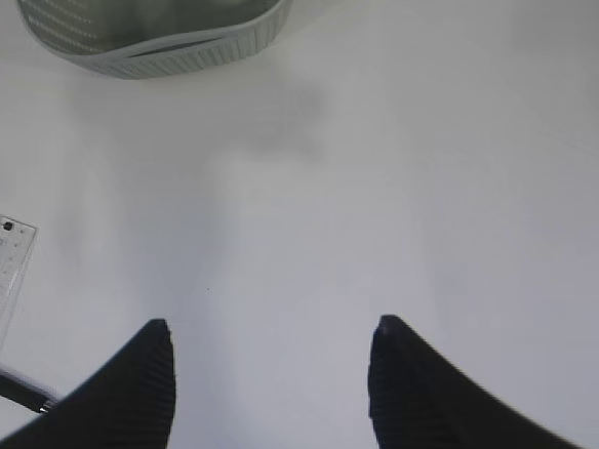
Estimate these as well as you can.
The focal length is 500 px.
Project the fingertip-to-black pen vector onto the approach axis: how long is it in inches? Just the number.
6.9

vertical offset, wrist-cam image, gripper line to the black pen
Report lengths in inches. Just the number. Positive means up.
-6.7

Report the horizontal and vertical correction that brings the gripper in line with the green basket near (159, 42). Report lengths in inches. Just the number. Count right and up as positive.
-1.9, 2.1

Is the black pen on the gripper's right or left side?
left

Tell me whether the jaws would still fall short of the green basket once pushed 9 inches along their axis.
no

